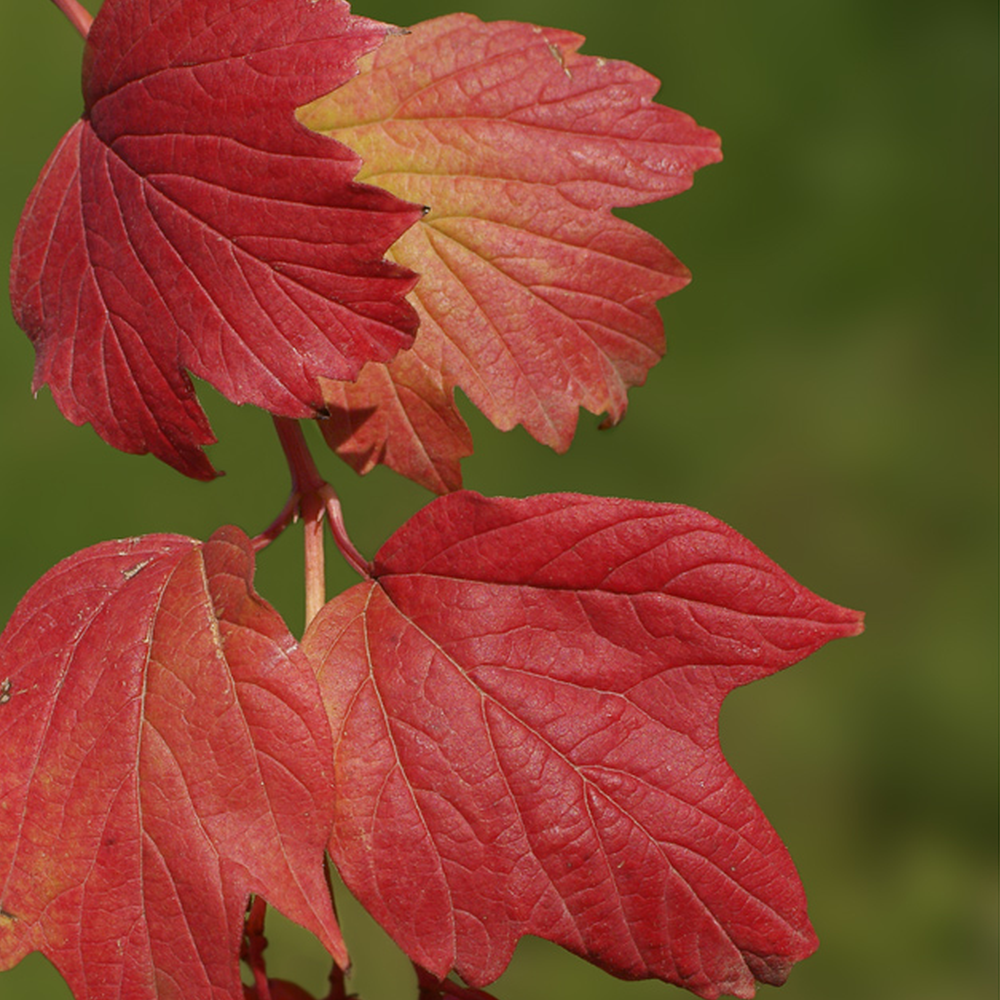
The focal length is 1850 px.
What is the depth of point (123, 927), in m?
0.15
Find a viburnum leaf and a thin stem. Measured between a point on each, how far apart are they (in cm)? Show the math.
Viburnum leaf: at (144, 799), depth ≈ 14.7 cm
Thin stem: at (311, 515), depth ≈ 16.3 cm
Gap across the image ≈ 2.6 cm
Depth gap = 16.3 - 14.7 = 1.6 cm
Total distance = sqrt(gap across the image^2 + depth gap^2) = sqrt(2.6^2 + 1.6^2) = 3.1 cm
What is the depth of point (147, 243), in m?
0.15
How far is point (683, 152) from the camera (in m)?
0.16
